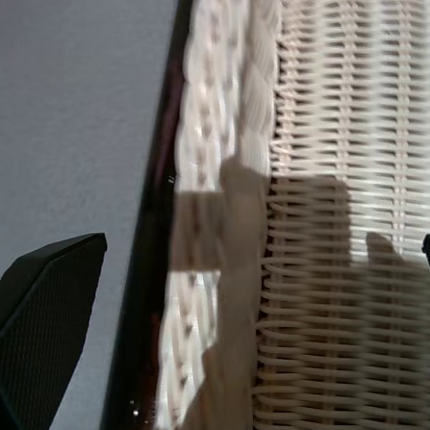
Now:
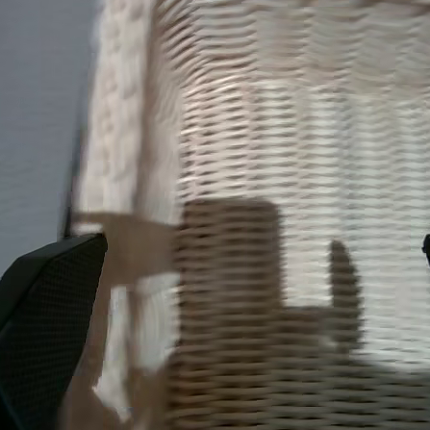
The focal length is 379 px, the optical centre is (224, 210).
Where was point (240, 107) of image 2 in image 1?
[341, 16]
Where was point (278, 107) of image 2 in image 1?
[385, 15]
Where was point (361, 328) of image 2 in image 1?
out of view
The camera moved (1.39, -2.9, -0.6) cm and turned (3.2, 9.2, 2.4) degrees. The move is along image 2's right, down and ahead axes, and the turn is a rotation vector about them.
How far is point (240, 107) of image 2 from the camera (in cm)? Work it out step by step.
Same point in image 1: (341, 16)
Lens distortion: small
Without the rotation = (341, 16) rotated by (-3.2, -9.2, -2.4) degrees = (268, 45)
Shift in y = 45 - 107 = -62 px
Pixels from centre = 45 - 210 = -165 px
Depth = (focal length * move down - pixels from centre * move ahead) / shift = (379 * (-2.9) - (-165) * (-0.6)) / (-62) = (-1099.1 - 99) / (-62) = -1198.1 / (-62) = 19.3 cm
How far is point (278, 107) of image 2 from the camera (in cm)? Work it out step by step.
Same point in image 1: (385, 15)
Lens distortion: small
Without the rotation = (385, 15) rotated by (-3.2, -9.2, -2.4) degrees = (307, 45)
Shift in y = 45 - 107 = -62 px
Pixels from centre = 45 - 210 = -165 px
Depth = (focal length * move down - pixels from centre * move ahead) / shift = (379 * (-2.9) - (-165) * (-0.6)) / (-62) = (-1099.1 - 99) / (-62) = -1198.1 / (-62) = 19.3 cm
